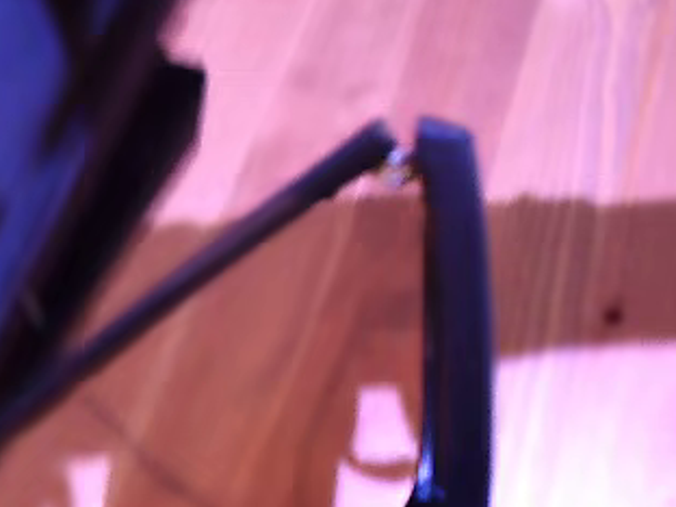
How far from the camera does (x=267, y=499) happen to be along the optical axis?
295mm

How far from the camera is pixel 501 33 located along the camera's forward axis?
393 mm

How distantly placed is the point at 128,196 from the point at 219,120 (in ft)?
0.781

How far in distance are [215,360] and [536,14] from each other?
0.620ft

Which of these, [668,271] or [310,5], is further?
[310,5]

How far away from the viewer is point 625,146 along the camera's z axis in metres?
0.352

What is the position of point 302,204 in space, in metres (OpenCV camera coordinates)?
(-0.013, -0.017, 0.358)

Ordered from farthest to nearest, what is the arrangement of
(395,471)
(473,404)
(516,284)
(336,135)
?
(336,135)
(516,284)
(395,471)
(473,404)

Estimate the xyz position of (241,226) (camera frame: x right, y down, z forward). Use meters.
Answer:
(-0.035, -0.010, 0.357)

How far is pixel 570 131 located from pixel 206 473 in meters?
0.179

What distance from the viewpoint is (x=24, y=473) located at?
1.024 feet

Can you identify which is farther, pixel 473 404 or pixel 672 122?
pixel 672 122

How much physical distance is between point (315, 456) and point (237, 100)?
0.156 meters

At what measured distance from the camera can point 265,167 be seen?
37.1 centimetres

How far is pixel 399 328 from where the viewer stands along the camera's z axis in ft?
1.060

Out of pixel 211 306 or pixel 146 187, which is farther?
pixel 211 306

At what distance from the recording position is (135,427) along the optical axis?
316mm

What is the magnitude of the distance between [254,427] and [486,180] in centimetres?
12.2

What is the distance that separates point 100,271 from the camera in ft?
0.490

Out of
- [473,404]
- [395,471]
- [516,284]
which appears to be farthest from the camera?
[516,284]

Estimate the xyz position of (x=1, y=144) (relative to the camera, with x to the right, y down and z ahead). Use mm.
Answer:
(-36, -12, 110)

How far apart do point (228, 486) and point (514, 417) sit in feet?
0.300

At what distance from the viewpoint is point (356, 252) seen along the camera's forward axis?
1.127 feet
